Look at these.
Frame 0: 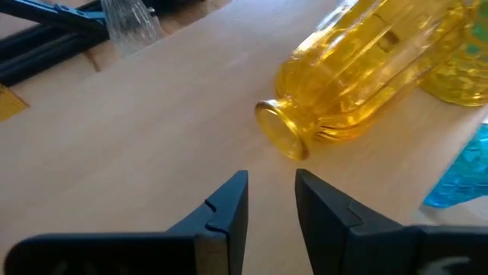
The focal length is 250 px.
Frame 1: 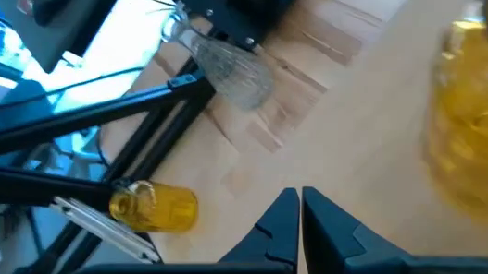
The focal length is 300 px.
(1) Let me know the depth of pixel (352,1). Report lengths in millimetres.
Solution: 368 mm.
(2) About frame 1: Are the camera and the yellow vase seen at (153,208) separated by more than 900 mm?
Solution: No.
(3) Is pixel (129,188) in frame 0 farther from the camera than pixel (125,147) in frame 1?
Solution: No.
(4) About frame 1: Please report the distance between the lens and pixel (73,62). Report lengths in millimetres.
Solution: 687 mm.
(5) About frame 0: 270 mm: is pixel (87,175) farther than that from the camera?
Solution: No.
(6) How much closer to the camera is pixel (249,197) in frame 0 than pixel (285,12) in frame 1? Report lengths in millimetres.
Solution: 286 mm.
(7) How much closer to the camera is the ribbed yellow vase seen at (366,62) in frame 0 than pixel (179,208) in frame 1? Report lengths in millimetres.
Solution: 256 mm.
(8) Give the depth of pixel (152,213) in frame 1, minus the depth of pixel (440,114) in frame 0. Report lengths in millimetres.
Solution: 201 mm.
